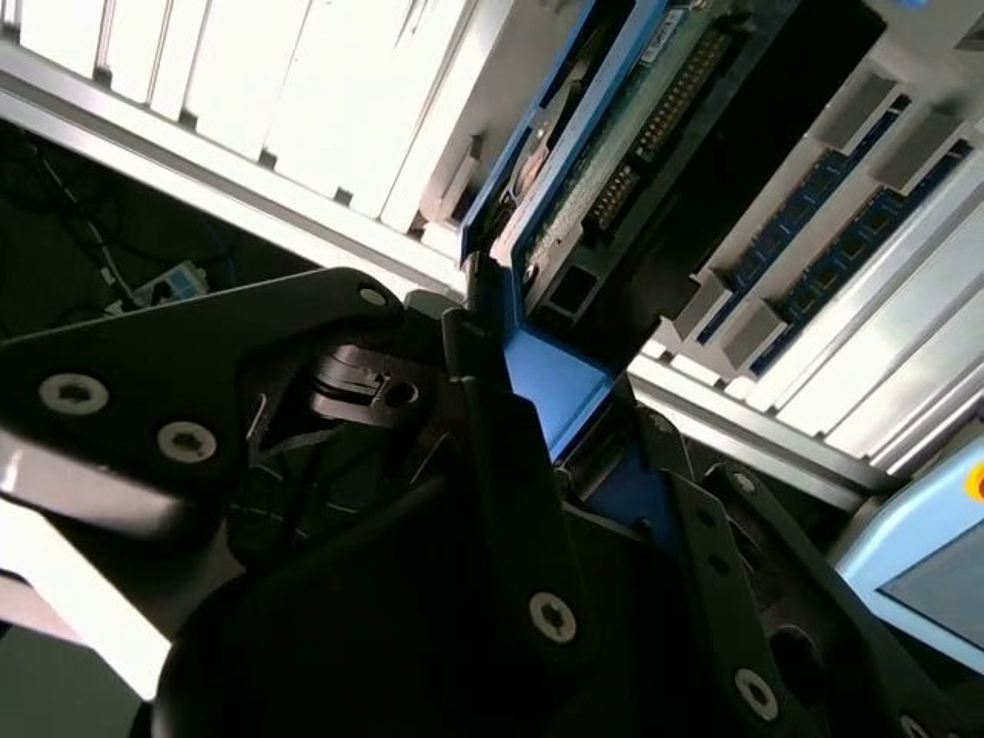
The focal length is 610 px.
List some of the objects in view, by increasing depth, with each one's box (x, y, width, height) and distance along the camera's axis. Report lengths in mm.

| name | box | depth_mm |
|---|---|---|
| blue memory module | [698, 95, 212, 249] | 274 |
| blue memory module | [752, 140, 221, 235] | 283 |
| white power strip | [106, 261, 103, 54] | 1216 |

